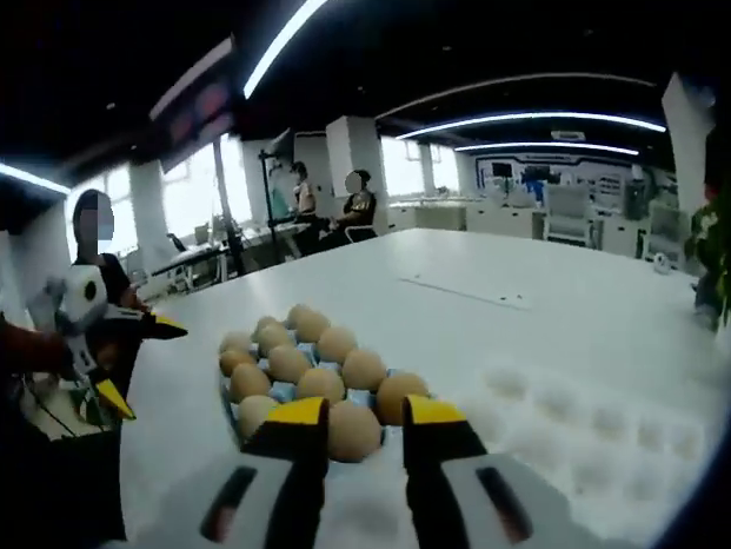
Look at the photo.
If you measured from the camera, would the spot at (198, 183) or the spot at (546, 223) be closer?

the spot at (546, 223)

If you measured straight from the spot at (351, 165) to the spot at (546, 223) with a ruler, what would you get? Report lengths in m.

approx. 3.38m

distance from camera to the spot at (346, 469)? Report lengths in m.

approx. 0.12m

The spot at (480, 213) is how far from the camera? Report lengths in m.

approx. 2.49m

